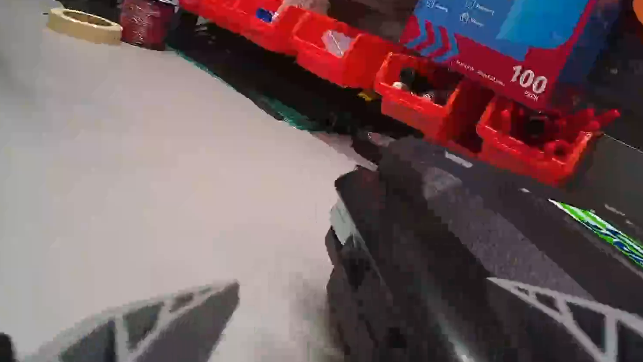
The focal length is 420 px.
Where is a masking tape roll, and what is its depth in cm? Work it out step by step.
Location: (73, 23)
Endpoints: (48, 17), (121, 35)
Apparent size = √((121 − 48)² + (35 − 17)²) = 75 px
True size ≈ 11.2 cm
Depth = focal length × true size ÷ apparent size = 420 × 11.2 ÷ 75 = 62.7 cm
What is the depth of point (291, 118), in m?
0.618
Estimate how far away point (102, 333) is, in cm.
7.0
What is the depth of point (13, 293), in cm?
16.5
